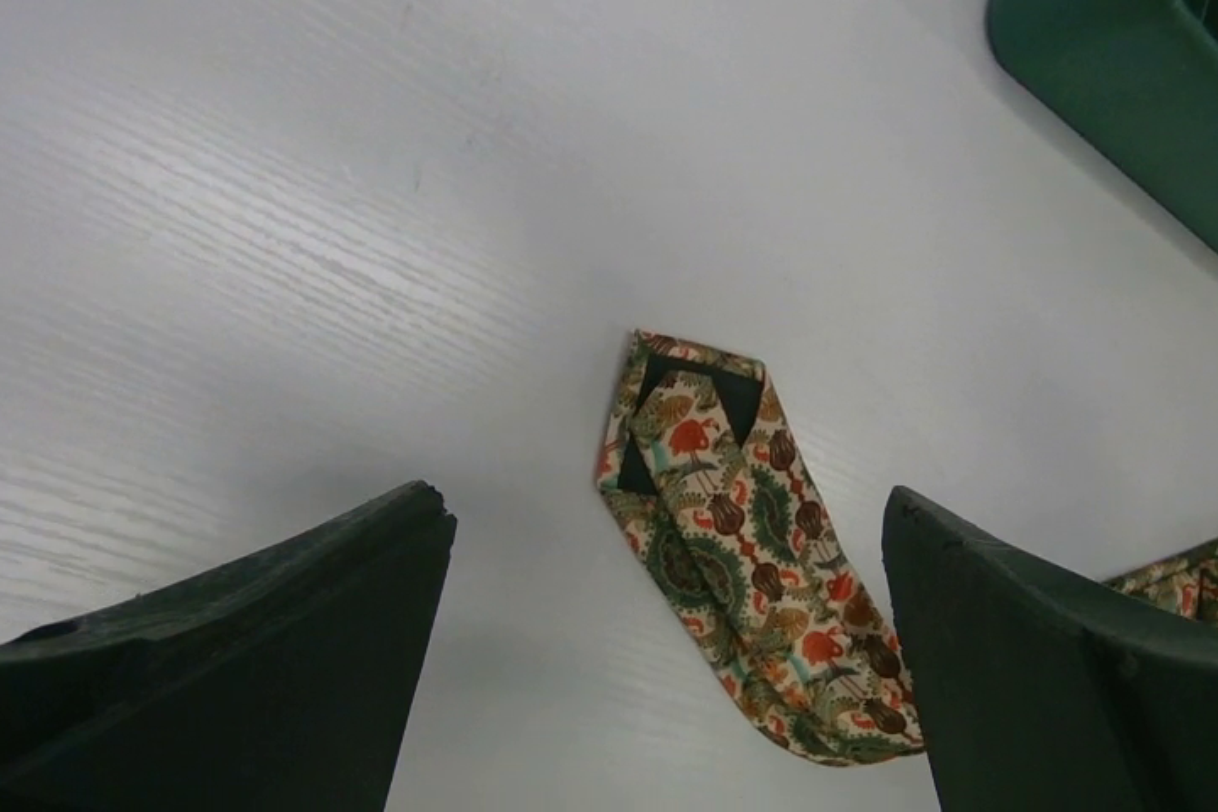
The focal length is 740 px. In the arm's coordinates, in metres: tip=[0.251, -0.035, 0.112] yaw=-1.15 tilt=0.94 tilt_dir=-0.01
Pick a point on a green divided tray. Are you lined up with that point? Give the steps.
Green divided tray: at (1190, 83)
Spot straight below the gripper: (513, 445)
Offset right in the picture ≈ 0.269 m
Offset up in the picture ≈ 0.146 m
Picture right, in the arm's axes = (cos(yaw), sin(yaw)) = (cos(-1.15), sin(-1.15)) = (0.408, -0.913)
Picture up, in the arm's axes = (-sin(yaw), cos(yaw)) = (0.913, 0.408)
Move = offset right * picture right + offset up * picture up = 0.269 * (0.408, -0.913) + 0.146 * (0.913, 0.408) = (0.243, -0.186) m
New position = tip + move = (0.251, -0.035) + (0.243, -0.186) = (0.494, -0.221) m
Distance to move = sqrt(0.243^2 + (-0.186)^2) = 0.306 m
Lined up (within 0.02 m)? 0.306 >= 0.02, so no
